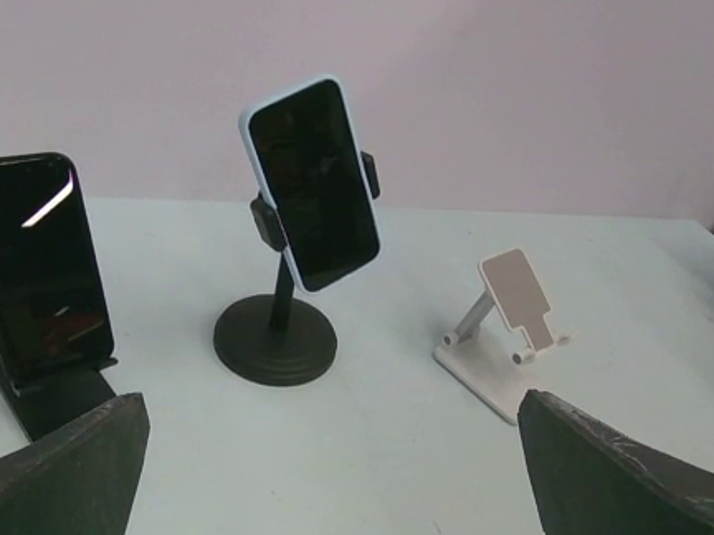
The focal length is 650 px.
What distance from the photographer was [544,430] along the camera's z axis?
128 millimetres

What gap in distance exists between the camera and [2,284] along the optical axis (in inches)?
16.15

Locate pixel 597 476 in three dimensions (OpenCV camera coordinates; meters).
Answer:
(0.038, 0.033, 0.101)

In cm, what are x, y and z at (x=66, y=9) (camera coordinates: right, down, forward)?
(-27.4, -24.3, 61.7)

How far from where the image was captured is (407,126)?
78.8 centimetres

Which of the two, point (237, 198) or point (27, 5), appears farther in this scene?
point (237, 198)

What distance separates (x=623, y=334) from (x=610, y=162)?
0.293 meters

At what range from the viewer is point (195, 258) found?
26.54 inches

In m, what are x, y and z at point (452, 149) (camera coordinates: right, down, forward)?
(0.118, -0.146, 0.824)

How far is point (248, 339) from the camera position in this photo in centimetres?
56.7

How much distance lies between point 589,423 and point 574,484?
1.2 cm

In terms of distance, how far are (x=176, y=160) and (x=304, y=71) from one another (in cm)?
17.4

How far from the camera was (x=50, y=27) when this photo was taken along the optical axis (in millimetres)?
622

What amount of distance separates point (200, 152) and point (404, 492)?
447 mm

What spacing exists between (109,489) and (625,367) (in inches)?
25.02

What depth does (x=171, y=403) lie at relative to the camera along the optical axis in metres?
0.507

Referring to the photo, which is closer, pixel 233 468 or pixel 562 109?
pixel 233 468

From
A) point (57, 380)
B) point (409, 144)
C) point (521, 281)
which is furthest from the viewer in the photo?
point (409, 144)

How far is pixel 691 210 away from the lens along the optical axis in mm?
1008

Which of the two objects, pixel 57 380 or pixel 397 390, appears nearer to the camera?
pixel 57 380

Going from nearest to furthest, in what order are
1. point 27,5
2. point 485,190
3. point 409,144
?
1. point 27,5
2. point 409,144
3. point 485,190

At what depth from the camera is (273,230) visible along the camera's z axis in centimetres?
44.7

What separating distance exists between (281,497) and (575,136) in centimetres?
63.1
